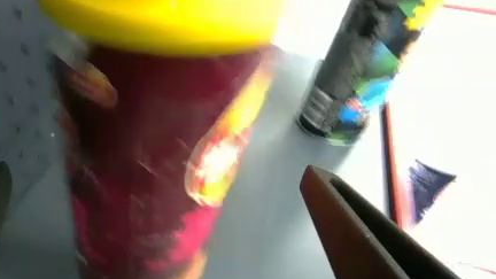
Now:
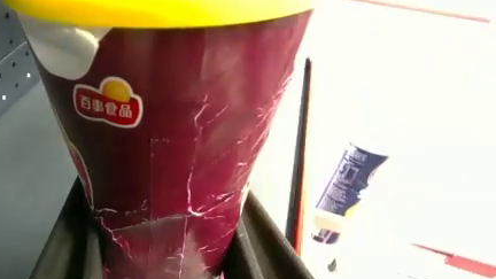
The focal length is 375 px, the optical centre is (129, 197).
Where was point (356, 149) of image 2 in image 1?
[423, 168]
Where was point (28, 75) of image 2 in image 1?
hidden
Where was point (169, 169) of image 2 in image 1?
on the gripper
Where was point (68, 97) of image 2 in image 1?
on the gripper
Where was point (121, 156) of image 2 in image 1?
on the gripper
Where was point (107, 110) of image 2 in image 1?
on the gripper
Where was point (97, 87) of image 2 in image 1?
on the gripper
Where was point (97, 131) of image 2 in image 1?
on the gripper
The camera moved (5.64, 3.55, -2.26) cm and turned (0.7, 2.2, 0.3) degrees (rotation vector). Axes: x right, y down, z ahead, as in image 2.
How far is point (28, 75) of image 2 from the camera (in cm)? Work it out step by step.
Same point in image 1: hidden, so can't triangulate
Estimated depth ≈ 42.0 cm
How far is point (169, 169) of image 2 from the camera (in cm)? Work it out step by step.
Same point in image 1: it moves with the camera, so can't triangulate
Estimated depth ≈ 6.8 cm
